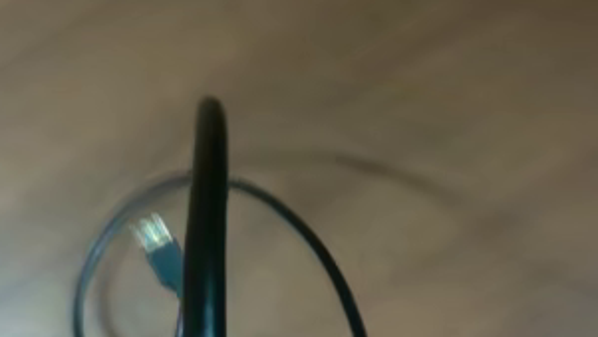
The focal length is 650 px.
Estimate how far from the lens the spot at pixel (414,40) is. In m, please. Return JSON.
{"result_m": 0.375}

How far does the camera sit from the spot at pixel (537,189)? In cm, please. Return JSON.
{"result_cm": 35.6}

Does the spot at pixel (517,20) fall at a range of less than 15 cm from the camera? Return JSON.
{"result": false}

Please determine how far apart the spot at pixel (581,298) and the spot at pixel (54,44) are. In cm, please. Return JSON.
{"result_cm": 33.1}

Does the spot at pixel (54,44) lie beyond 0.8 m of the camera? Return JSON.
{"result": false}

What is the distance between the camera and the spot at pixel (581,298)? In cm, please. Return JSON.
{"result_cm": 34.5}

